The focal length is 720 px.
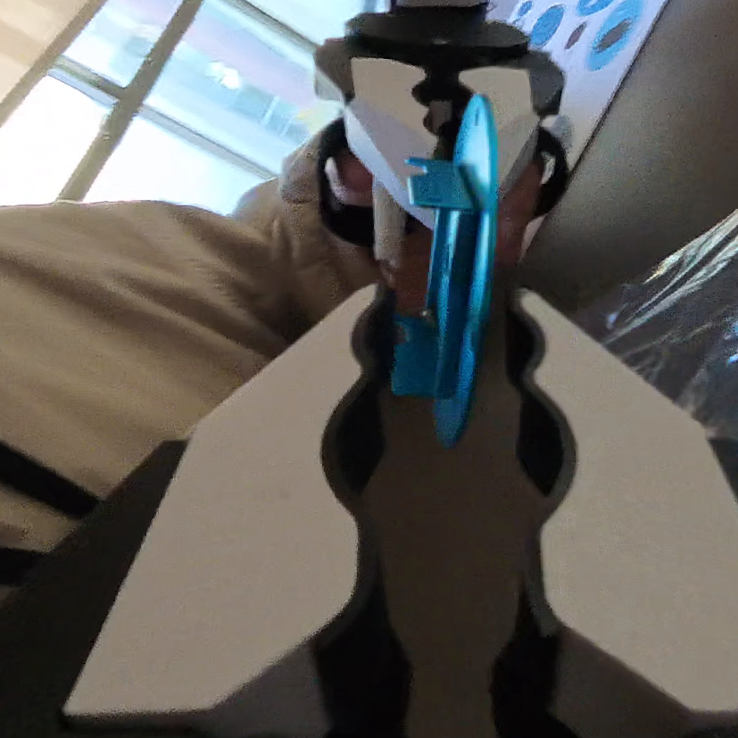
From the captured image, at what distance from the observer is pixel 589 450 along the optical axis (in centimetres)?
8.9

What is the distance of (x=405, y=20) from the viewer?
0.29m

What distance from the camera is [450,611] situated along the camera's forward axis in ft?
0.93

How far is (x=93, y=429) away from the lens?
38.5 centimetres

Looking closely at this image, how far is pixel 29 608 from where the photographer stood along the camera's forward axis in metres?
0.08

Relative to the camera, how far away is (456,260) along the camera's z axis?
0.14 meters
